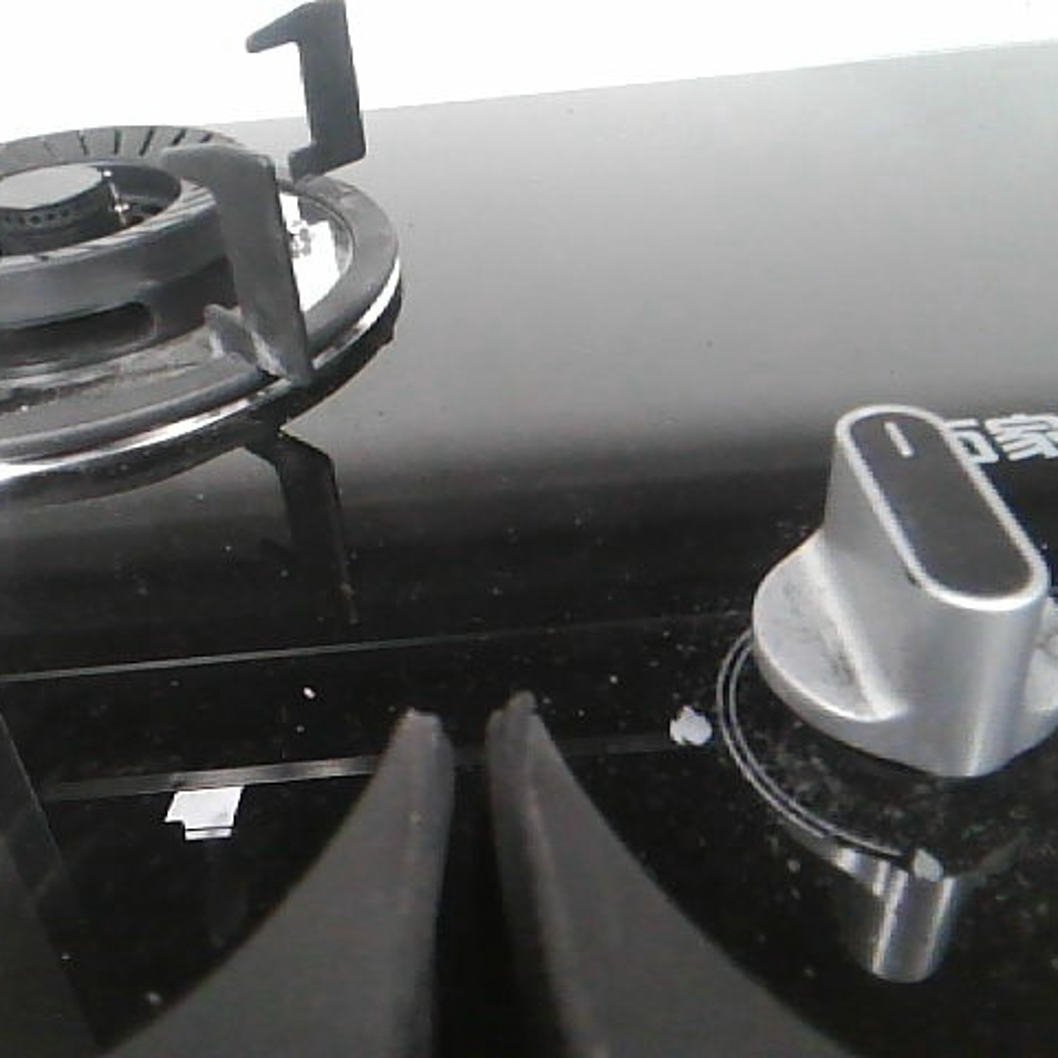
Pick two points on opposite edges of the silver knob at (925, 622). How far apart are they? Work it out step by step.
True size: about 3.7 cm
Edges: (864, 750), (991, 486)
Size in the image = sqrt((991 - 864)^2 + (750 - 486)^2) = 293 px
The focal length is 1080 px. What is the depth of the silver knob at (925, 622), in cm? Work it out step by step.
Depth = focal length * true size / size in the image = 1080 * 3.7 / 293 = 13.6 cm
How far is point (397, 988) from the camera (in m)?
0.067
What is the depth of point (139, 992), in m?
0.138
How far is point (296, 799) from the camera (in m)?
0.163
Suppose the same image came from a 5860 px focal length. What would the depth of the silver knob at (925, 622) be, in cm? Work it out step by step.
Depth = focal length * true size / size in the image = 5860 * 3.7 / 293 = 74.0 cm
